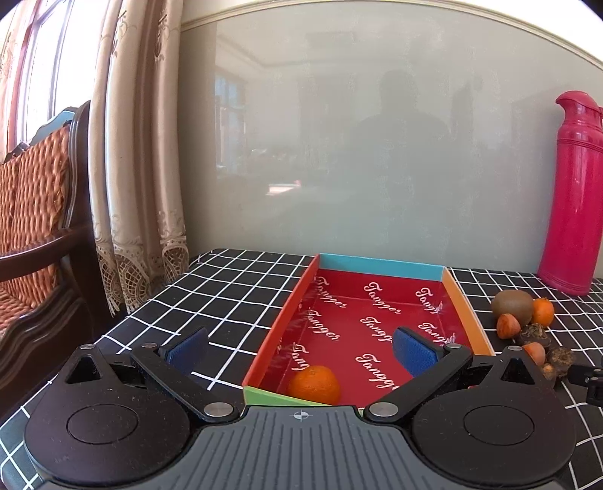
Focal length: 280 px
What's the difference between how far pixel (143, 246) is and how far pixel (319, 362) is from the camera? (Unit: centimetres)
27.5 centimeters.
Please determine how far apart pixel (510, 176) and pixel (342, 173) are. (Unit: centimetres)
34.5 centimeters.
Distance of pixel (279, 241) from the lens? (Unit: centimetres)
58.6 centimeters.
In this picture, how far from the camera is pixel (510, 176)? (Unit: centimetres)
42.1 centimeters.
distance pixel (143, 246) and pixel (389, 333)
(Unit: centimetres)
49.7 centimeters.
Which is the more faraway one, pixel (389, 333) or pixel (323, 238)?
Pixel (323, 238).
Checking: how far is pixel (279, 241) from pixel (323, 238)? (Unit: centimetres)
9.2 centimeters.
